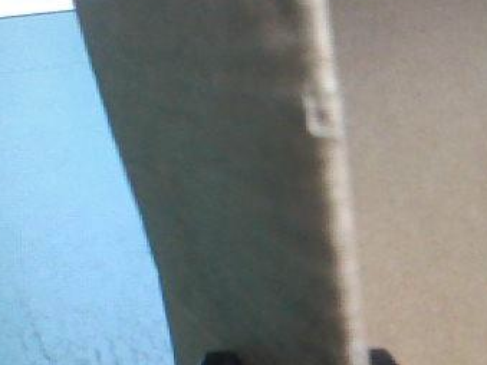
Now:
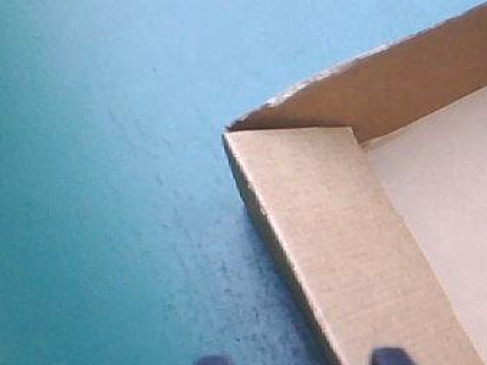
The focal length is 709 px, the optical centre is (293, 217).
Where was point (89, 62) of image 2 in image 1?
out of view
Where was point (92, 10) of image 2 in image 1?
out of view
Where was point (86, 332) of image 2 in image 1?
out of view
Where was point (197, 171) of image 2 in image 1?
out of view
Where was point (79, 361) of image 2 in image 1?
out of view
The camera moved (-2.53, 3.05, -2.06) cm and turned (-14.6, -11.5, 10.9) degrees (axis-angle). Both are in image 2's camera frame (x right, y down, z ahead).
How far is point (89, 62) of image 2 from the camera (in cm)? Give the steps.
Match in image 1: out of view, so can't triangulate
Depth ≈ 48.0 cm
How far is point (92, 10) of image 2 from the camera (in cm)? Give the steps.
Match in image 1: out of view, so can't triangulate
Depth ≈ 49.3 cm
